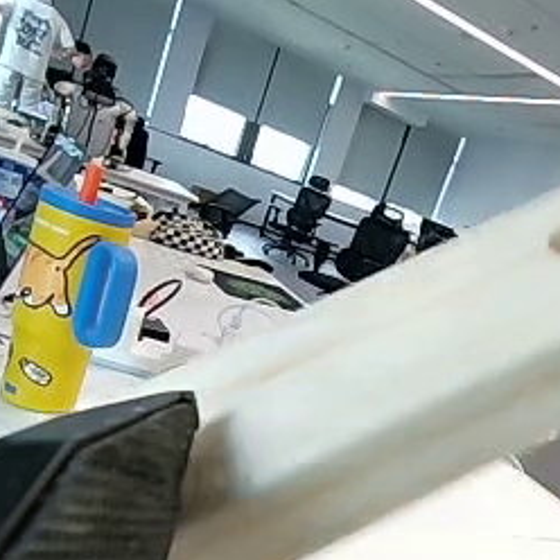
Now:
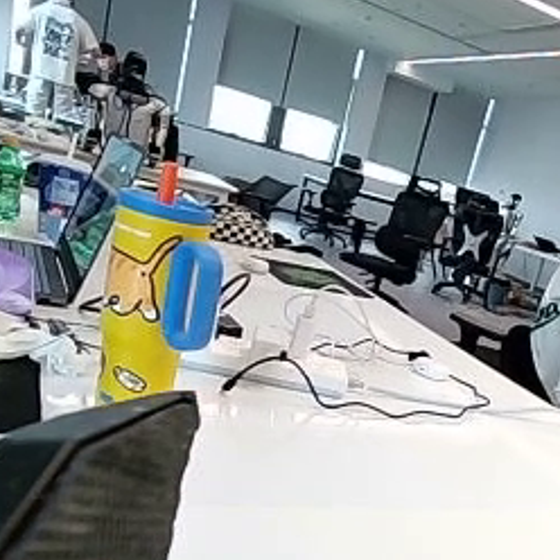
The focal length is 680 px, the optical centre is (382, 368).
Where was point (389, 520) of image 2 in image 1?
hidden
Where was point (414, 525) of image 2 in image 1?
hidden
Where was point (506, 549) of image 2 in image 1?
out of view
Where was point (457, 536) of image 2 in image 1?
[344, 547]
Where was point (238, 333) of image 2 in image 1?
[165, 337]
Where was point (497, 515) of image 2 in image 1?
[390, 532]
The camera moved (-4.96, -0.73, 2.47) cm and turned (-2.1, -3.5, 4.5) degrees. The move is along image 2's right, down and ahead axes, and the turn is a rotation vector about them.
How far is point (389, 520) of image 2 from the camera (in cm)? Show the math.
Match in image 1: hidden, so can't triangulate
Depth ≈ 59.0 cm
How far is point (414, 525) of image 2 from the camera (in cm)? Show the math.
Match in image 1: hidden, so can't triangulate
Depth ≈ 59.2 cm
